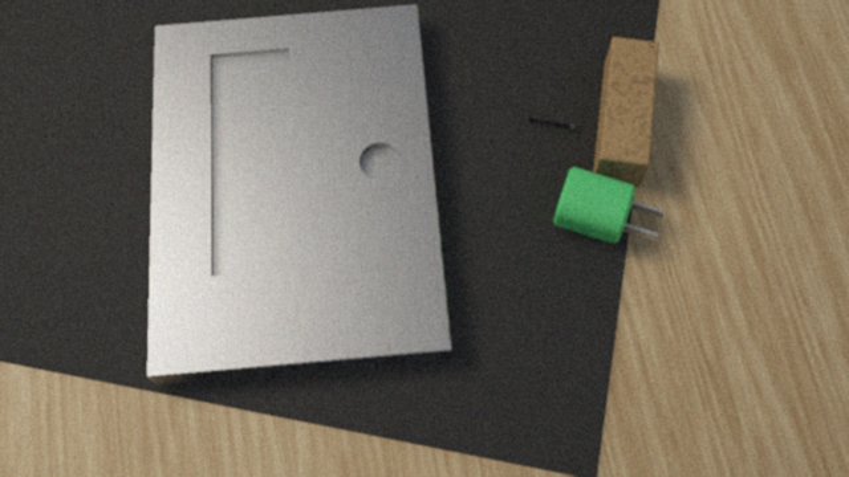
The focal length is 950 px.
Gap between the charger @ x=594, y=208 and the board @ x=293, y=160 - 5.7 cm
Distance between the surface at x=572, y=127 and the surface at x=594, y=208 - 5.9 cm
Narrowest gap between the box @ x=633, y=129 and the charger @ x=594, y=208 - 0.4 cm
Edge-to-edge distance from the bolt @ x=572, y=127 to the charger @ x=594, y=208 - 2.9 cm
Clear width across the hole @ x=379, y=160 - 2.1 cm
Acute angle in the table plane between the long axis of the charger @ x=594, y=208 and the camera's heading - 68°
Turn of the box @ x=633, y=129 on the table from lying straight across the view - 81°
